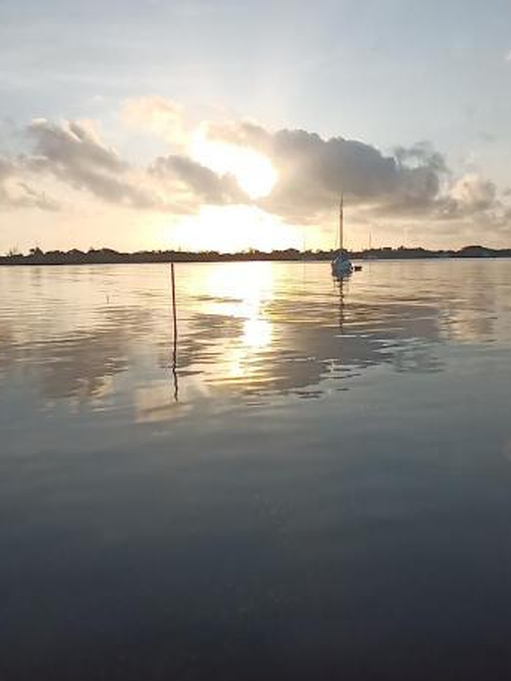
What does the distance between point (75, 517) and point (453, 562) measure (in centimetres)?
700

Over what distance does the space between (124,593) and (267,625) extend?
2.28 meters

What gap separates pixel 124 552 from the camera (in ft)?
36.1

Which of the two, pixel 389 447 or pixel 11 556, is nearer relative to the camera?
pixel 11 556

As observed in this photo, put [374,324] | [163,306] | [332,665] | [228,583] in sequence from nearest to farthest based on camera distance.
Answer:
[332,665] → [228,583] → [374,324] → [163,306]

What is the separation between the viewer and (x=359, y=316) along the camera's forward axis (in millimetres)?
53943

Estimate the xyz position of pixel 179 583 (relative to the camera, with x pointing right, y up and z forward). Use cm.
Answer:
(-117, -369, 991)

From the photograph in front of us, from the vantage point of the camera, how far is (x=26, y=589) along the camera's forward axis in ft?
32.2

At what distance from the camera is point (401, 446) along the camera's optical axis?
16496 mm

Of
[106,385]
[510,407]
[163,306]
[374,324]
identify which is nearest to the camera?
[510,407]

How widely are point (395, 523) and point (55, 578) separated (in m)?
6.01

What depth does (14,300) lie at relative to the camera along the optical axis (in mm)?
78295

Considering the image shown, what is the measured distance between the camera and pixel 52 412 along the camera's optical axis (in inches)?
818

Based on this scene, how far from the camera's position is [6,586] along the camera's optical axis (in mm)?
9933

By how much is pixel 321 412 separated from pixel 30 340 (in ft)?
81.3

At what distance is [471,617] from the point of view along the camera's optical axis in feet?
29.1

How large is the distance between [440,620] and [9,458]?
37.7 feet

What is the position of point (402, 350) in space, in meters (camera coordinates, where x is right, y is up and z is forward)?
(7.73, -0.47, 32.95)

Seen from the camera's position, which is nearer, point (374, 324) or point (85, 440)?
point (85, 440)

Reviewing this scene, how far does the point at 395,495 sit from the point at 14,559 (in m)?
7.38

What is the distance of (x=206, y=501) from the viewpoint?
13054 millimetres

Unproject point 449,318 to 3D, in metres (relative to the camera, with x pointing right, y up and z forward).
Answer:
(15.74, 1.93, 50.86)

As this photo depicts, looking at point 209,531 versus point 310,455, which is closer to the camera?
point 209,531
